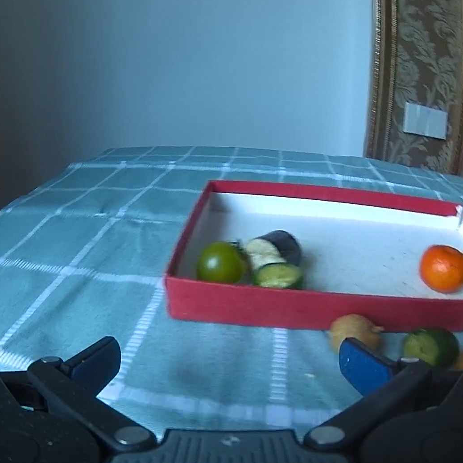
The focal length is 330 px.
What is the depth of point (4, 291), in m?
0.228
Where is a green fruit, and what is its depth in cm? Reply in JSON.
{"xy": [436, 347], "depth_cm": 15.6}
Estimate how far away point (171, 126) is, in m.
0.795
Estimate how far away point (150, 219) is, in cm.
34.9
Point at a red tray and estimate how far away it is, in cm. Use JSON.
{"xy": [369, 241], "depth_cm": 30.8}
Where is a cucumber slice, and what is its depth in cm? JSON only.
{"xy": [275, 275], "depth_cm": 20.3}
